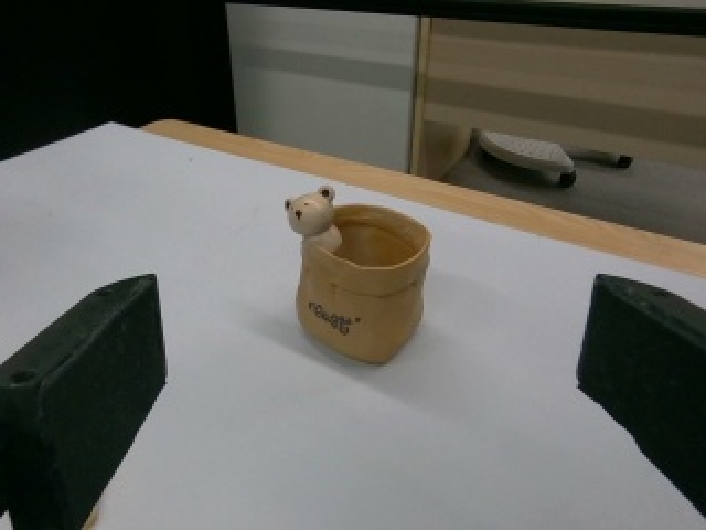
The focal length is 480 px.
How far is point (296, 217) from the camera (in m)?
0.272
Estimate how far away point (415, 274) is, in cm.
27.8
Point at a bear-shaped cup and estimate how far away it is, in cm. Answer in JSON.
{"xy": [358, 292], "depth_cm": 27.3}
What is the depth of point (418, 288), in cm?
29.0
